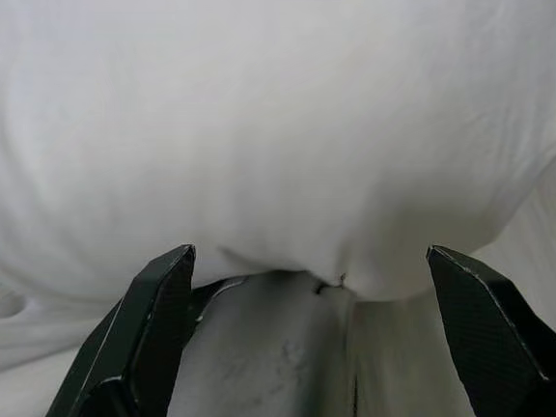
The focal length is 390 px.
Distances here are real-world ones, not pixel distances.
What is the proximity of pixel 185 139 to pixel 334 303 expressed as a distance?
0.365ft

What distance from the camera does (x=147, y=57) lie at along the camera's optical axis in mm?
107

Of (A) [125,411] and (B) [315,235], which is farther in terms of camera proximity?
(B) [315,235]

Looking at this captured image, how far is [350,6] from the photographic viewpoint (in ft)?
0.334

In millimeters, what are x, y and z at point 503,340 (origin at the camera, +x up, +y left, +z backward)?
(-26, -44, -77)

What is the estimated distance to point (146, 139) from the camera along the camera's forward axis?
0.110 metres

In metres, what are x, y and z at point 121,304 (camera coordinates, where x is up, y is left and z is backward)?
(-0.020, 0.032, -0.081)

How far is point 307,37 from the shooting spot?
10.3 centimetres

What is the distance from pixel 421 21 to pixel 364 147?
0.118ft

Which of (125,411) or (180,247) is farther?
(180,247)

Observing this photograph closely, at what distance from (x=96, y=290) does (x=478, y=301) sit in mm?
128

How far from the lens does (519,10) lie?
0.110 meters

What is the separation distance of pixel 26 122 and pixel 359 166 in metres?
0.097

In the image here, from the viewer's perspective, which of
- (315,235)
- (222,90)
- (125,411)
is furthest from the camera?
(315,235)

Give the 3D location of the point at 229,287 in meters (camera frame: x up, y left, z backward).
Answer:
(-0.038, 0.024, -0.192)

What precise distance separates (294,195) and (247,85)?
0.123ft

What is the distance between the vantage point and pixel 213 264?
0.493ft

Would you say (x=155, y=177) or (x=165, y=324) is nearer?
(x=165, y=324)

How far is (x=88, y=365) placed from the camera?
6.9 cm

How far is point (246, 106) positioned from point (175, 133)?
0.021 metres

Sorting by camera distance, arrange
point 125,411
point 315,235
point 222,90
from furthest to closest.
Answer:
point 315,235, point 222,90, point 125,411

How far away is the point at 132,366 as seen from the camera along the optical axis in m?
0.068

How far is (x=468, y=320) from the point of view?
0.297ft
